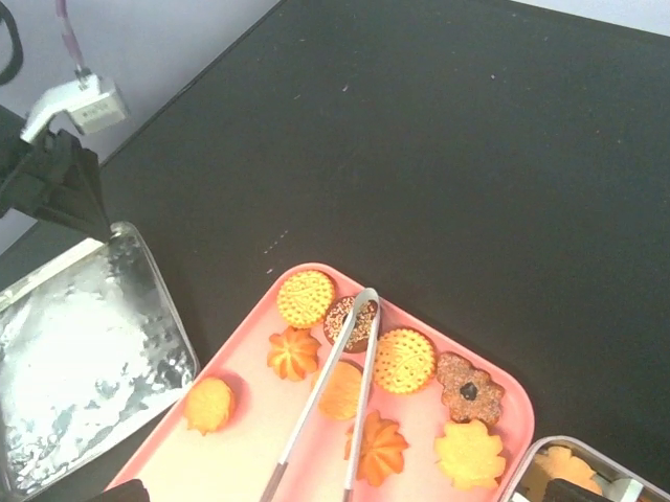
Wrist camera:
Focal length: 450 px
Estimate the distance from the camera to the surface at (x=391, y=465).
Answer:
About 29.6 centimetres.
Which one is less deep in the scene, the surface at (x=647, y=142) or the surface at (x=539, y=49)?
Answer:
The surface at (x=647, y=142).
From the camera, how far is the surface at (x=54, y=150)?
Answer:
About 33.2 centimetres.
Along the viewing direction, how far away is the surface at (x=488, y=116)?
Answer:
About 43.6 centimetres.
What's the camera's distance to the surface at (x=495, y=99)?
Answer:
About 44.4 centimetres.
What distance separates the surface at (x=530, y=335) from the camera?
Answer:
About 32.5 centimetres.
